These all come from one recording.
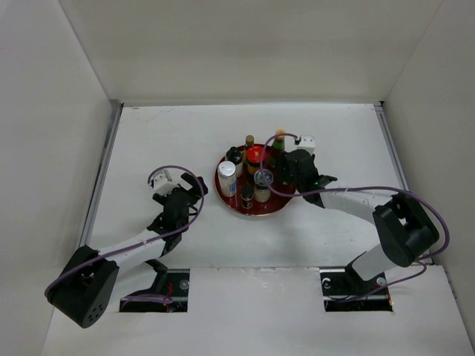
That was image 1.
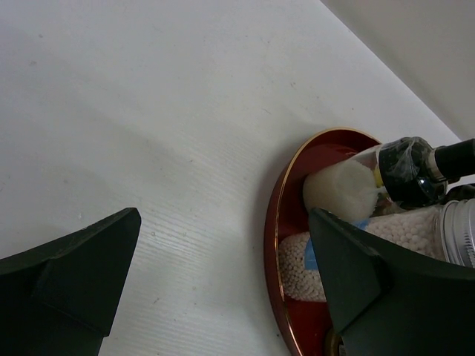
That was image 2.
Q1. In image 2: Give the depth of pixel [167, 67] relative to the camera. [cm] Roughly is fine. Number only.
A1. 26

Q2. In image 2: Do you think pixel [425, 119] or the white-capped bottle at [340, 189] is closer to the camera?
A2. white-capped bottle at [340, 189]

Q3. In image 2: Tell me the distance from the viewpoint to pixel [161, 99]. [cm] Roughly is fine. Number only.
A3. 24

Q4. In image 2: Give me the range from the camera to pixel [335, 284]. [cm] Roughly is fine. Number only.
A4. 11

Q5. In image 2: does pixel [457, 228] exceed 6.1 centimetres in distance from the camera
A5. yes

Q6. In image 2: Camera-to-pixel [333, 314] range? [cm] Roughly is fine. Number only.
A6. 11

